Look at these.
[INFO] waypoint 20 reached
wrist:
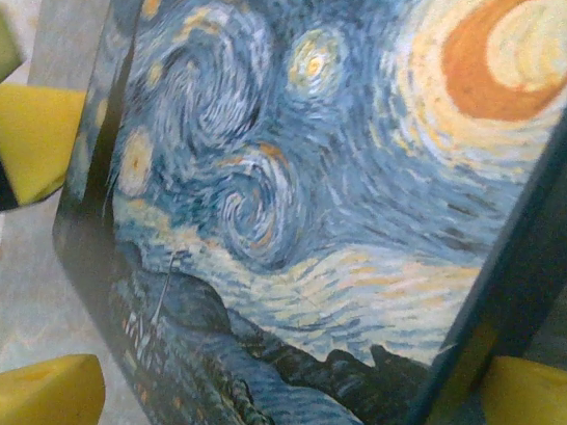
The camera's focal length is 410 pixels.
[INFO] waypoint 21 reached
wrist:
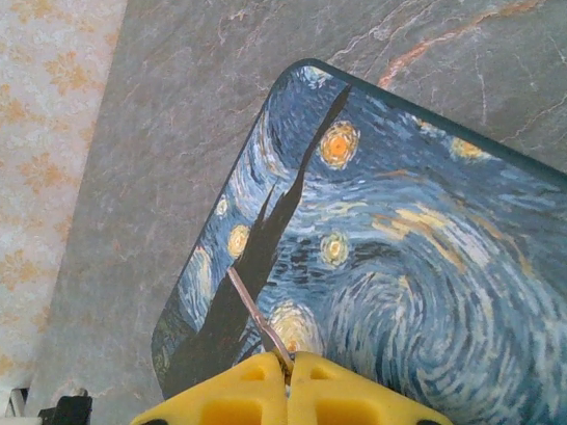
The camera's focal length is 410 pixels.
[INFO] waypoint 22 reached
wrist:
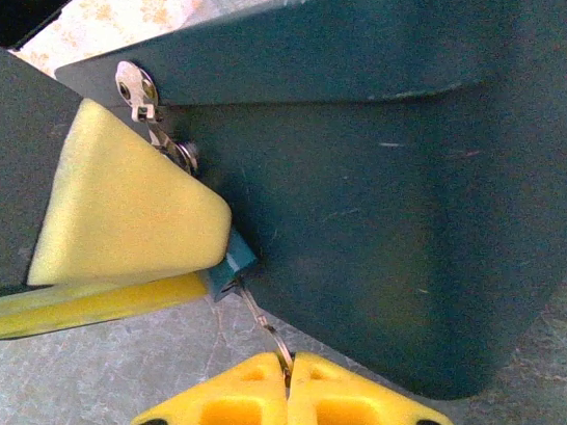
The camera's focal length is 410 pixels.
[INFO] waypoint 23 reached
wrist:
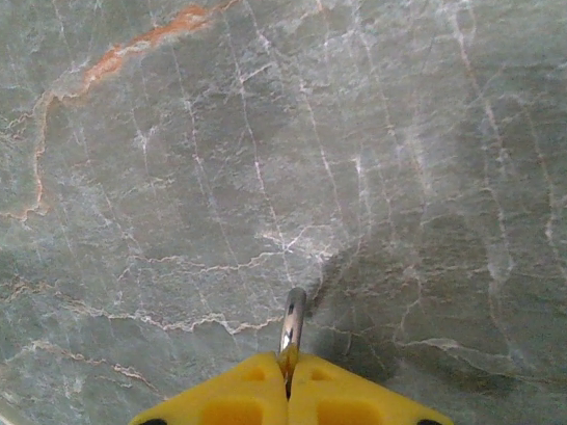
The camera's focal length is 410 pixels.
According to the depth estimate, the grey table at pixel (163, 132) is 4.6 inches from the camera.
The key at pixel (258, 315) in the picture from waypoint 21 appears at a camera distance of 4.6 inches.
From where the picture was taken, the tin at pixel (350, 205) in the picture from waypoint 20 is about 3.2 inches away.
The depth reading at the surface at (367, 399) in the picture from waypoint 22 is 2.8 inches.
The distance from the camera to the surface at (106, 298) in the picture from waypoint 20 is 5.9 inches.
